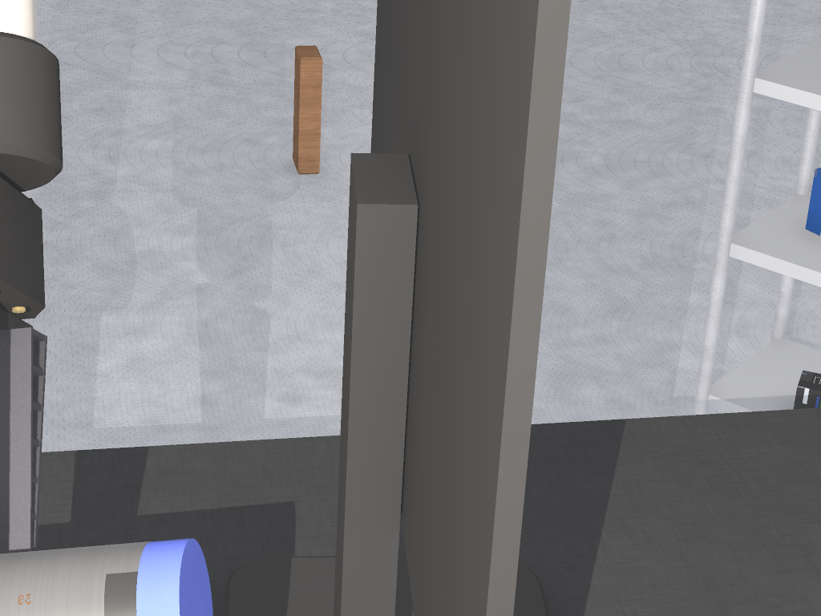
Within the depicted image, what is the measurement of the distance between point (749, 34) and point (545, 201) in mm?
1473

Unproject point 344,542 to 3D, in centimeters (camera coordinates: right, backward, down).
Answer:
(-3.0, -80.0, 10.6)

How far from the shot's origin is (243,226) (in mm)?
3399

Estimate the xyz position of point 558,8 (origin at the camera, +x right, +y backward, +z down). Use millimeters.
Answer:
(36, -436, -74)

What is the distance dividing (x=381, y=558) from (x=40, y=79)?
276 mm

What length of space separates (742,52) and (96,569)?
4.059 m

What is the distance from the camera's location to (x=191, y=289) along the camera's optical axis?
3.151 m

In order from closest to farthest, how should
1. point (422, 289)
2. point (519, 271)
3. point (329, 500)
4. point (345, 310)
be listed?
point (519, 271), point (422, 289), point (345, 310), point (329, 500)

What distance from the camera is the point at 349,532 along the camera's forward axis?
0.798m

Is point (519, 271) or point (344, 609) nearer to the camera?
point (519, 271)

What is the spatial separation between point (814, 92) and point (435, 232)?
1276 millimetres

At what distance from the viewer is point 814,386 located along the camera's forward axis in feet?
6.633

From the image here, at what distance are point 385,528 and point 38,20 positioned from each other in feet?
12.610

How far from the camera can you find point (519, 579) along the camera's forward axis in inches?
37.72

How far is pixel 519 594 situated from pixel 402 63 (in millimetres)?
298

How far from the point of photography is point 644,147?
152.58 inches

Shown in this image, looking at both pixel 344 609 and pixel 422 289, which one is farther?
pixel 344 609

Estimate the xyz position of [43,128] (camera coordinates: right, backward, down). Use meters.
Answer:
(-0.136, -0.659, -0.067)

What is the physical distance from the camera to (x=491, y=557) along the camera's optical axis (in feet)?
1.674

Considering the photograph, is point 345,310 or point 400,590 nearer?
point 345,310

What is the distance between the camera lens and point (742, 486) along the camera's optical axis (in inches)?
42.21

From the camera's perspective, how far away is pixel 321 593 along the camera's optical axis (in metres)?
0.938

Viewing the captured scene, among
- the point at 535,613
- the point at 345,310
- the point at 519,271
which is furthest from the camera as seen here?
the point at 535,613
